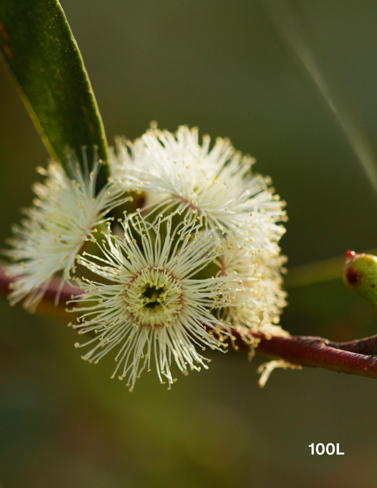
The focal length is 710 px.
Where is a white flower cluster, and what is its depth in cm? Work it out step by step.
Pixel: (160, 252)
Edge pixels: (7, 252), (279, 250)
Apparent span = √((279 - 7)² + (252 - 250)²) = 272 px
Physical span ≈ 2.9 cm
Distance from the camera = focal length × physical span / apparent span = 710 × 2.9 / 272 = 7.6 cm
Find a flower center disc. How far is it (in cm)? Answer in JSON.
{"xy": [154, 298], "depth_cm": 7.0}
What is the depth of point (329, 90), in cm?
8.1
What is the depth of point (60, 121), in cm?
7.7
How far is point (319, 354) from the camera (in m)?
0.07
